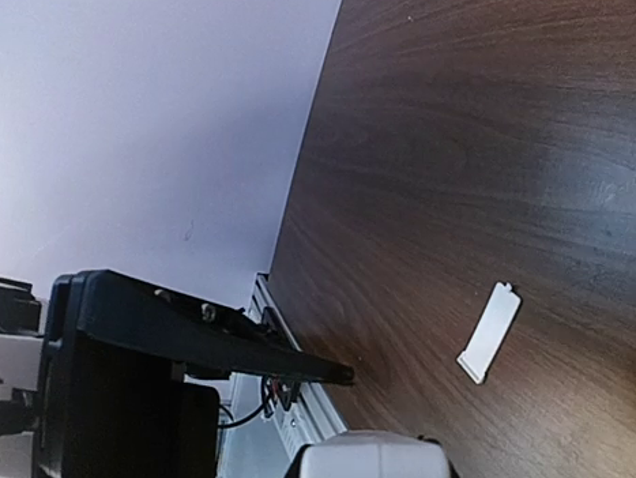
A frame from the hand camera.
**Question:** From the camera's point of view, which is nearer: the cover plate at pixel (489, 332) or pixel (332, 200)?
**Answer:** The cover plate at pixel (489, 332) is closer.

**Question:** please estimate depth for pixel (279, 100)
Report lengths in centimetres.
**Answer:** 74.8 centimetres, roughly.

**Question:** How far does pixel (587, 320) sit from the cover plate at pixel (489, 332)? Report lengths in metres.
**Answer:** Just about 0.076 metres.

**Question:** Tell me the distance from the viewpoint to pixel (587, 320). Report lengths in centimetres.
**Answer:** Depth: 20.4 centimetres.

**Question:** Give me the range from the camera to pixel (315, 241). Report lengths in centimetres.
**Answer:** About 59.8 centimetres from the camera.

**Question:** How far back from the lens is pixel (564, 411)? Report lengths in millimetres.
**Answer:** That's 206 millimetres.

